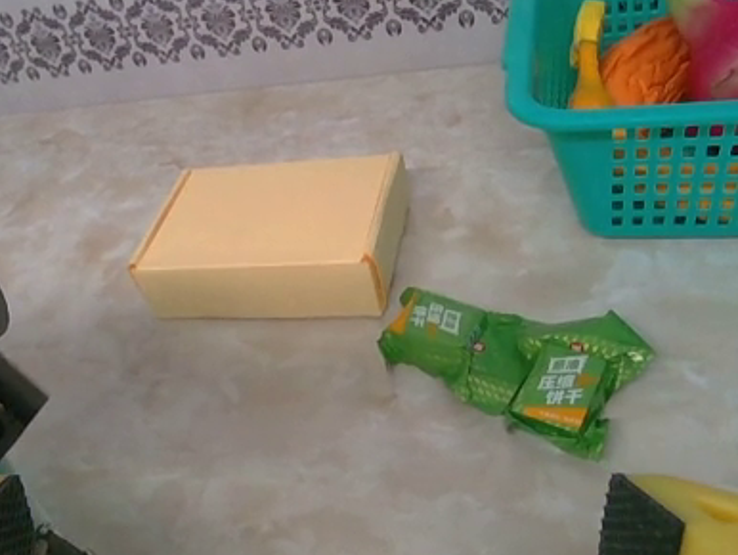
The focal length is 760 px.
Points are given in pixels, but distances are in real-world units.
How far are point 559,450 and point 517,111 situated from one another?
16.0 cm

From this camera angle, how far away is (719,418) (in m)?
0.347

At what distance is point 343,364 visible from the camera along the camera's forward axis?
1.348 feet

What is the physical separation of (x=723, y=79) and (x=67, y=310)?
0.418 m

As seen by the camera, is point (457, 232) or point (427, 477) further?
point (457, 232)

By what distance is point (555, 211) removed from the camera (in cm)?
46.9

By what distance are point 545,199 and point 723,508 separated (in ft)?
1.336

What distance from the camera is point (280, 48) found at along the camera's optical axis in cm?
63.9

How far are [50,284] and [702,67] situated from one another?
17.19 inches

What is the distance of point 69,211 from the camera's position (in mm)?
578

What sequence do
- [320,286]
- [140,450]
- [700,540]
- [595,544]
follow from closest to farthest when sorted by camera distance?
[700,540] < [595,544] < [140,450] < [320,286]

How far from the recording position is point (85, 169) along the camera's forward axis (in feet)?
2.043

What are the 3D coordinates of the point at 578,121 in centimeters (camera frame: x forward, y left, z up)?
(35.1, -9.6, 7.2)

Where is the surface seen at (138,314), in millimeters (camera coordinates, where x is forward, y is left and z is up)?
(472, 147, -24)

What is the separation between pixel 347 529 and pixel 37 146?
0.506 metres

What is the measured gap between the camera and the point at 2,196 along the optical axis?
61.8cm

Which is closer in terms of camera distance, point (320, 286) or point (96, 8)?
point (320, 286)

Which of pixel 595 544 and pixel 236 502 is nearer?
pixel 595 544

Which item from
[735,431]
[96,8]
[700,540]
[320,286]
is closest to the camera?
[700,540]

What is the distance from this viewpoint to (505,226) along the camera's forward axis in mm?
467

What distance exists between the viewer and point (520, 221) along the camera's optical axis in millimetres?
469

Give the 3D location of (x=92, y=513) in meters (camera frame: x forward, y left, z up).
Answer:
(0.370, 0.137, -0.117)

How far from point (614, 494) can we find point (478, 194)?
411mm
